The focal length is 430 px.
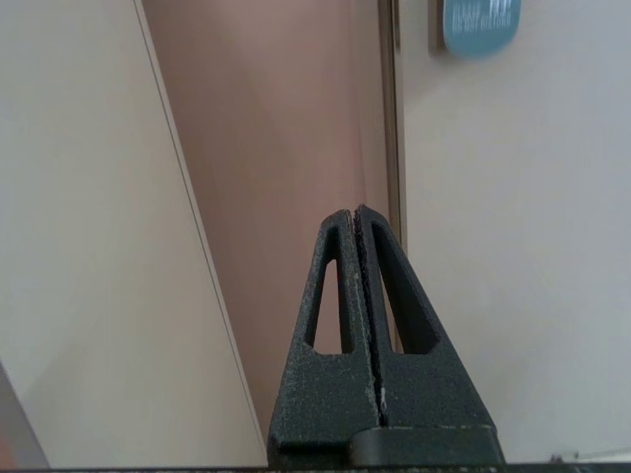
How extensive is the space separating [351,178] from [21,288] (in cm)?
50.3

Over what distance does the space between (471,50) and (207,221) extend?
45.4 cm

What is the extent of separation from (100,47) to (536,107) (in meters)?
0.518

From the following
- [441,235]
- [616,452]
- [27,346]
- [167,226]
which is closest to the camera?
[27,346]

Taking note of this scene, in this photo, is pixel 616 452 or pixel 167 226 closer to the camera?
pixel 167 226

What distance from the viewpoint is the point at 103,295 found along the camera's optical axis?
0.326 m

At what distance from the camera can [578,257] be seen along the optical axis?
0.654 m

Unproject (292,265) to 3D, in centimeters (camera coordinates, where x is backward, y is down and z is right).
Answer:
(-73.3, 5.0, -3.8)

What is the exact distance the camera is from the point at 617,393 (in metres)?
0.790

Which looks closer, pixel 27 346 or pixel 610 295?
pixel 27 346

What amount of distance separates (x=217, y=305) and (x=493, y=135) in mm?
460

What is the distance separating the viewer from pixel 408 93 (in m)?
0.557

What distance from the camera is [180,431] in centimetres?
42.8

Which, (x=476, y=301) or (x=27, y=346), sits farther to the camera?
(x=476, y=301)

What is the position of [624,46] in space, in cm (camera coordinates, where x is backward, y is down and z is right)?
(-52.9, -24.0, 39.0)

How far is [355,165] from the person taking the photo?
659 millimetres

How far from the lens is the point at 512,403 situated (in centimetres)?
79.1

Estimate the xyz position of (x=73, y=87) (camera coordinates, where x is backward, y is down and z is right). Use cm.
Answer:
(-31.5, -11.1, -18.1)

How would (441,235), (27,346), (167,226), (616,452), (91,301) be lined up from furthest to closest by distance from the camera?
(616,452), (441,235), (167,226), (91,301), (27,346)

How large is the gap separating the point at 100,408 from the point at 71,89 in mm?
235

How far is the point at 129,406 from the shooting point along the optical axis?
1.113 feet

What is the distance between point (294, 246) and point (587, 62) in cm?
48.5

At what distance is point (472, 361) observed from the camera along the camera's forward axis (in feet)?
2.416
